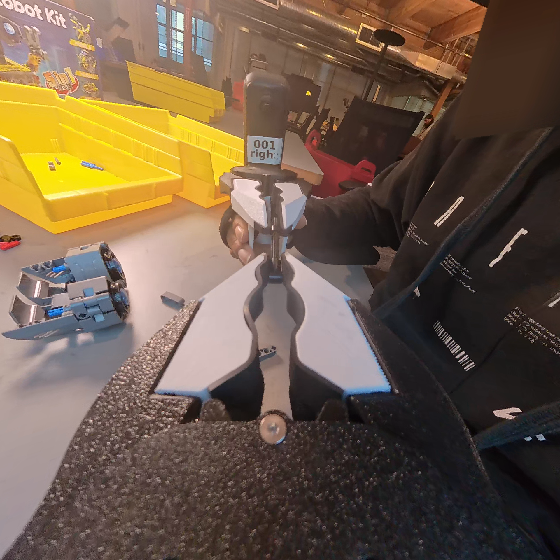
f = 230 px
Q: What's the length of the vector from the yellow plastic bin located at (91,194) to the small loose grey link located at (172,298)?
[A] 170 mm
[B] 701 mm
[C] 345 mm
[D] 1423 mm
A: [A] 170 mm
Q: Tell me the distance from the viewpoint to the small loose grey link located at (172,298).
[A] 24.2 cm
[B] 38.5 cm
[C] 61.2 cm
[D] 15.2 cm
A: [A] 24.2 cm
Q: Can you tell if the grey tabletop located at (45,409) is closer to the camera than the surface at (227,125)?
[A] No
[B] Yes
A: [B] Yes
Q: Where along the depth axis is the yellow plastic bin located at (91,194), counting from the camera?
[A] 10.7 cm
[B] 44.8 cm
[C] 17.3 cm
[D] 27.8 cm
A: [D] 27.8 cm
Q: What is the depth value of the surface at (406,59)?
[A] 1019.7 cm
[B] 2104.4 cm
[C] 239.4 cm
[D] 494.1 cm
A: [D] 494.1 cm
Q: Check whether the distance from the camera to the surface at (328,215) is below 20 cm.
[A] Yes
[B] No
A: [B] No
